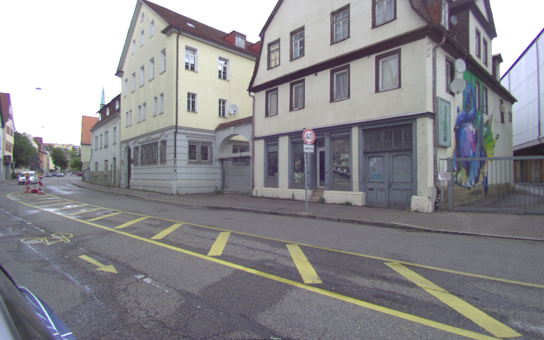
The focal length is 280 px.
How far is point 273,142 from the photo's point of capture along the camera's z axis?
652 inches

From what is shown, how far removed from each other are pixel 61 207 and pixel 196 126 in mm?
9475

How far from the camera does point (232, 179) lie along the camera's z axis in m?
22.1

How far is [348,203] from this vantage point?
12615 millimetres

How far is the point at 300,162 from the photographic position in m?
15.3

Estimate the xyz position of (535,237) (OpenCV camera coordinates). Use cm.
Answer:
(651, 160, 687)

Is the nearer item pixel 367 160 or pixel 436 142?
pixel 436 142

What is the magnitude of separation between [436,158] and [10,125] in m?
62.7

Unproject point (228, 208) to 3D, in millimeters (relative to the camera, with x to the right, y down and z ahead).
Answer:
(-1785, 1737, 12810)

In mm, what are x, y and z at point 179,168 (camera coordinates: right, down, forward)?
(-6004, -43, 19275)

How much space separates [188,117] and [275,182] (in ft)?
26.2

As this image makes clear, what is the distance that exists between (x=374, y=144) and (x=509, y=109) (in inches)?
478

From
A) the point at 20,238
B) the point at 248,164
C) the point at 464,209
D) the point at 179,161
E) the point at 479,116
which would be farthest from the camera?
the point at 248,164

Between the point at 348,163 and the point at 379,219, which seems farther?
the point at 348,163

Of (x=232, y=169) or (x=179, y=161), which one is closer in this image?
(x=179, y=161)

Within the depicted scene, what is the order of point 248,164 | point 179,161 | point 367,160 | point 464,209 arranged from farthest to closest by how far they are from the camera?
point 248,164 → point 179,161 → point 367,160 → point 464,209

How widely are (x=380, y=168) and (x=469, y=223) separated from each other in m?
4.12

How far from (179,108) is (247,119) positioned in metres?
4.83

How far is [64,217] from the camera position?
978 cm

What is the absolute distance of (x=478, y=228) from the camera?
25.8 feet

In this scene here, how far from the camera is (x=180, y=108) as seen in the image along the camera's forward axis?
1923 cm

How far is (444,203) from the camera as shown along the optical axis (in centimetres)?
1109

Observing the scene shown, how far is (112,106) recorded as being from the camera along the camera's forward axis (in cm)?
3360
